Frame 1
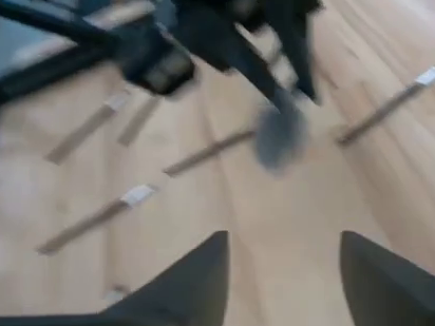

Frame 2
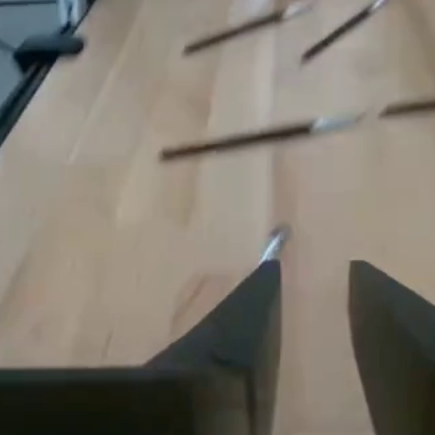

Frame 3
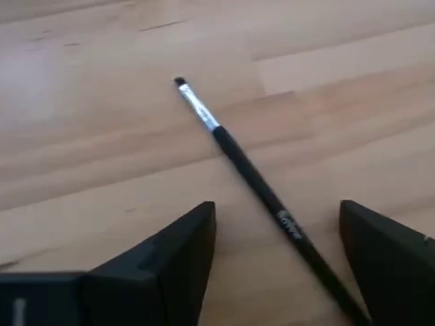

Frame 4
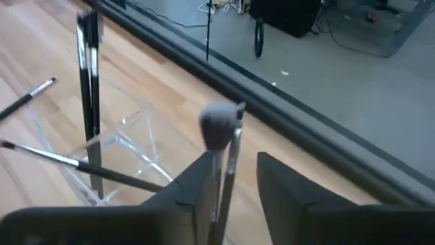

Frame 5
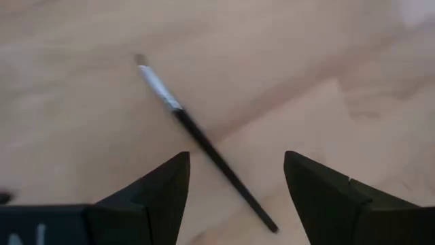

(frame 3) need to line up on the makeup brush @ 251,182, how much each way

left: 11 mm, then up: 10 mm

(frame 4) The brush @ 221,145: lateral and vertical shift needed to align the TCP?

left: 8 mm, then up: 5 mm

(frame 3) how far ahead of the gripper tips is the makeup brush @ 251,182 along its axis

about 9 mm

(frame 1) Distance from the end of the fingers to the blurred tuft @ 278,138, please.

about 259 mm

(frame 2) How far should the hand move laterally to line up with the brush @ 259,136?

left: 23 mm

